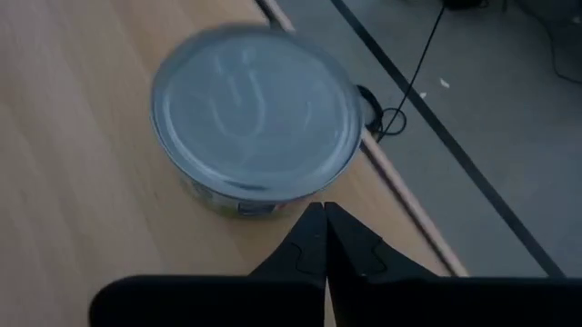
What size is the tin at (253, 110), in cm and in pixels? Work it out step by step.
True size ~ 7.8 cm
Edges: (203, 32), (309, 195)
Size in the image = sqrt((309 - 203)**2 + (195 - 32)**2) = 194 px
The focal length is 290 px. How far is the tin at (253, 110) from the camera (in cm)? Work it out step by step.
Depth = focal length * true size / size in the image = 290 * 7.8 / 194 = 11.7 cm
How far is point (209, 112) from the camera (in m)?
0.11
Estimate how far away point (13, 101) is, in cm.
13.5
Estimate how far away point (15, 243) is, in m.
0.12
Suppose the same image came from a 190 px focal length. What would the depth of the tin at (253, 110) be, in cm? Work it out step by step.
Depth = focal length * true size / size in the image = 190 * 7.8 / 194 = 7.6 cm
